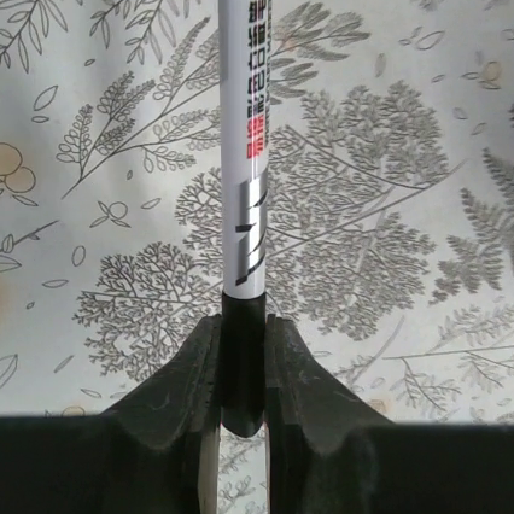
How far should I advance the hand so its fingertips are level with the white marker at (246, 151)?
0.006 m
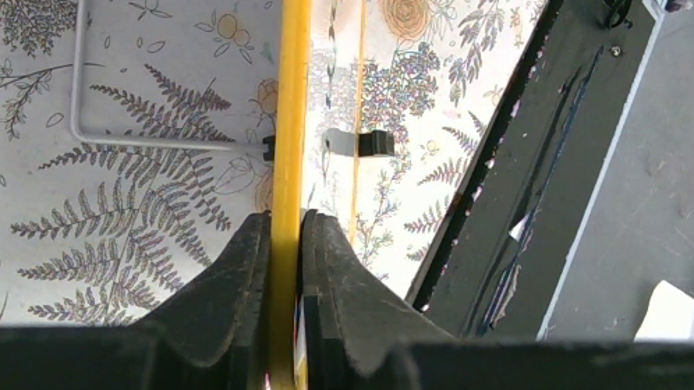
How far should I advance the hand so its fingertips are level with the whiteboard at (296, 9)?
0.020 m
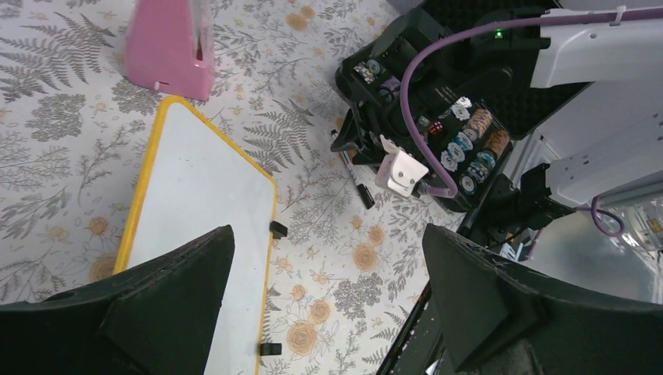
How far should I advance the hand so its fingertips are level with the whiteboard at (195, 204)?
0.099 m
